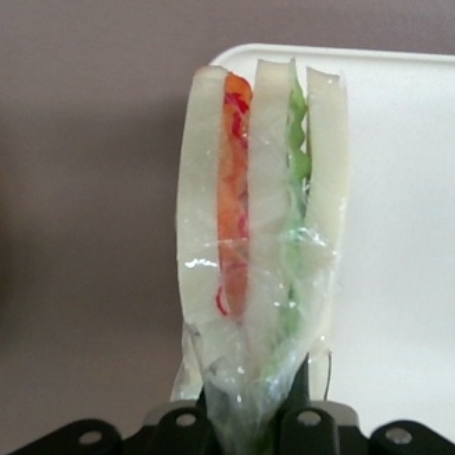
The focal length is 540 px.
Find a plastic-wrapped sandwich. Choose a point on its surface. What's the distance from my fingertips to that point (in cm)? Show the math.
Where the fingertips would meet: pixel (263, 378), depth: about 16.3 cm
Plastic-wrapped sandwich: pixel (264, 162), depth: about 15.2 cm
Forward = object depth - fingertip depth = 15.2 - 16.3 = -1.1 cm
Right of the fingertips: about 0.1 cm
Down from the fingertips: about -6.4 cm
Distance = sqrt(forward^2 + right^2 + down^2) = sqrt((-1.1)^2 + 0.1^2 + (-6.4)^2) = 6.5 cm
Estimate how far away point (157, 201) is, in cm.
32.5
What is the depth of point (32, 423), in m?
0.382
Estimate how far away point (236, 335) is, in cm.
12.7
